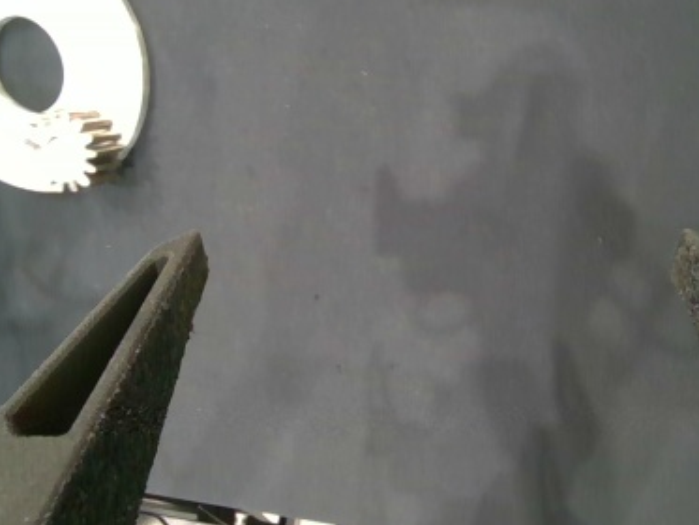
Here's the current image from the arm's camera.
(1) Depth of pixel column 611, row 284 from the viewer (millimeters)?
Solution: About 307 mm from the camera.
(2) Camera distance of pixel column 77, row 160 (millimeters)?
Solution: Roughly 317 mm.
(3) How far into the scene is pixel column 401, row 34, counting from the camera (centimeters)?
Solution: Looks like 29.7 cm.
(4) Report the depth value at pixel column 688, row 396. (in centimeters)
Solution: Maybe 31.4 cm.
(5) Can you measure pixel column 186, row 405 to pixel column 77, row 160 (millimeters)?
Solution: roughly 164 mm
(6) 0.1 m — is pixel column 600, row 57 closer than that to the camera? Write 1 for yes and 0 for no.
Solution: 0
